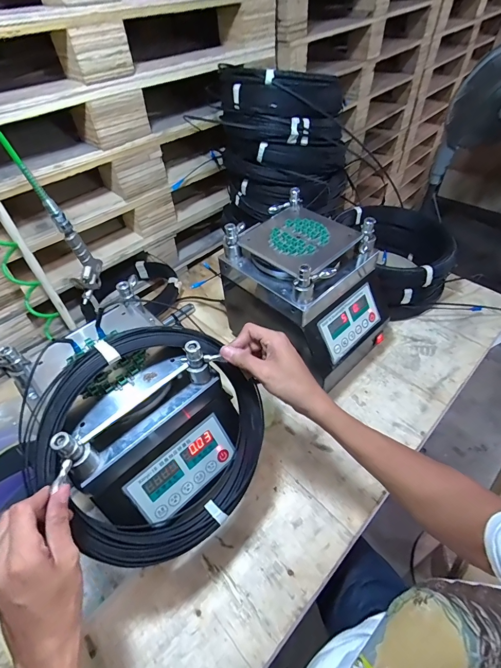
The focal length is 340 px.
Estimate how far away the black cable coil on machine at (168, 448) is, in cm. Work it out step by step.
Opposite edges: (140, 327), (140, 568)
Real size ≈ 31.2 cm
Apparent size = 568 − 327 = 241 px
Distance = focal length × real size ÷ apparent size = 340 × 31.2 ÷ 241 = 44.0 cm
